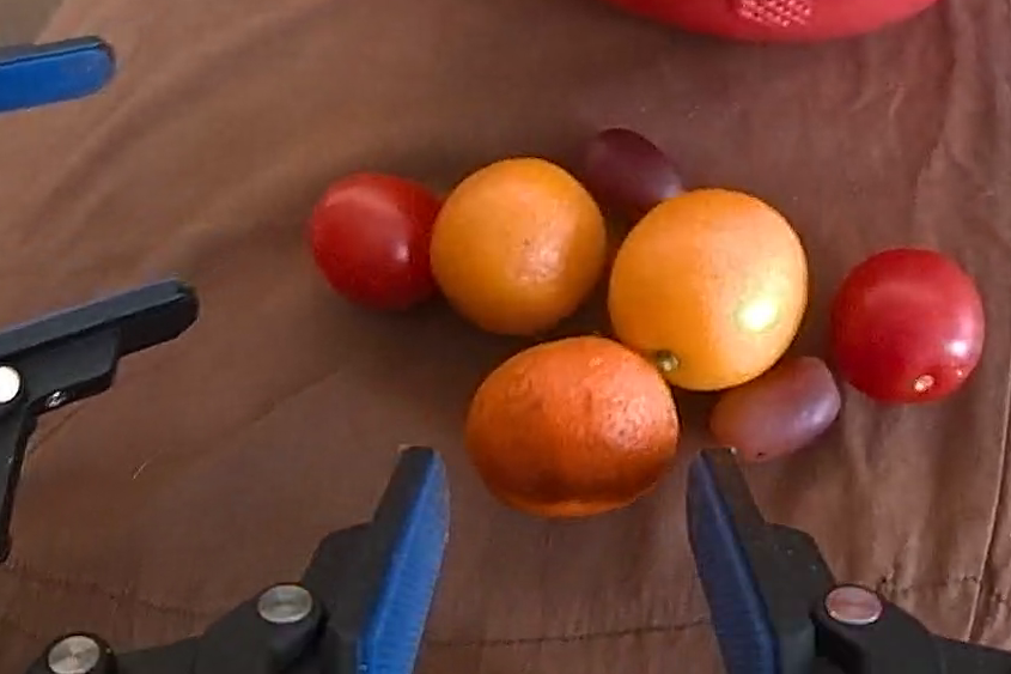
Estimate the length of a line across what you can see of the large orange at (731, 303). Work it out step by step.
Physical span ≈ 3.6 cm
Edge pixels: (637, 224), (785, 349)
Span in pixels = √((785 - 637)² + (349 - 224)²) = 194 px
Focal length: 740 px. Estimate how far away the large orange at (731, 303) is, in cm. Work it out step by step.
Distance = focal length · physical span / span in pixels = 740 · 3.6 / 194 = 13.7 cm
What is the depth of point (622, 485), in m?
0.120
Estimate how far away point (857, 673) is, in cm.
6.6
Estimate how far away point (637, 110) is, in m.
0.183
